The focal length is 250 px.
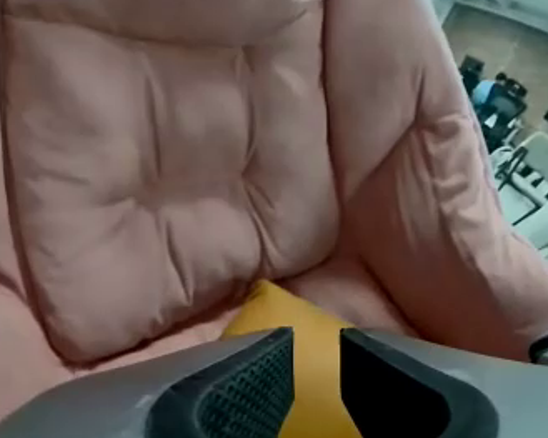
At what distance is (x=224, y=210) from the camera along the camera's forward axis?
0.278 m

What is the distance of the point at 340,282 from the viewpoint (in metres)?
0.324

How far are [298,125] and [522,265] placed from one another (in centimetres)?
31.0

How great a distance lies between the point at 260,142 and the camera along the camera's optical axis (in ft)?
0.912

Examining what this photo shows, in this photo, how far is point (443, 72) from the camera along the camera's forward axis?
250 millimetres

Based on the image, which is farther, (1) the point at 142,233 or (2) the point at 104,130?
(1) the point at 142,233

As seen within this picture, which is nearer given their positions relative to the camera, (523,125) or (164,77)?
(164,77)

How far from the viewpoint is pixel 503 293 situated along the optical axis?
200 mm

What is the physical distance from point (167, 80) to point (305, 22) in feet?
0.586

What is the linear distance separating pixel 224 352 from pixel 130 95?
21.5 cm

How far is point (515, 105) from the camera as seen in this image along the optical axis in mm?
2113

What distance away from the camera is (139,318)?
21.8 cm

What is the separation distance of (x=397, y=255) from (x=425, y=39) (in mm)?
288

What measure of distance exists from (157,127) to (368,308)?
31.2cm

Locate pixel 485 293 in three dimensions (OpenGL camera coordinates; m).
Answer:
(0.224, -0.085, -0.211)

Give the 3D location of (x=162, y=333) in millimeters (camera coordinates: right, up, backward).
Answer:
(-121, -122, -254)

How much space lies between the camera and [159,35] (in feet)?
0.629

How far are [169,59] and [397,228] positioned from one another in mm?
309

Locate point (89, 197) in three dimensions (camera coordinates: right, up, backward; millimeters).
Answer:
(-153, 16, -190)

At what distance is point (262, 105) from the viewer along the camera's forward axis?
267 millimetres
